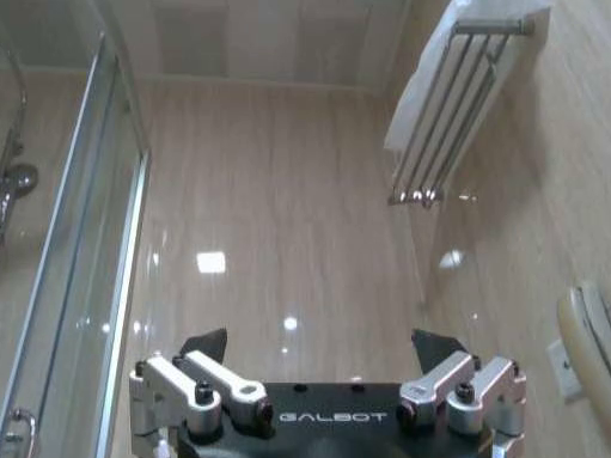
| the towel rack near x=452, y=98 vs point x=111, y=144 closest | towel rack near x=452, y=98 |
| point x=246, y=113 minus point x=244, y=350 depth (cm) | 41.6 |
| distance camera to point x=508, y=298 (cm) | 103.6 |
| less depth (point x=260, y=18 vs point x=84, y=361) | point x=84, y=361 |
| point x=87, y=164 depth (from camera) (cm) | 107.7 |
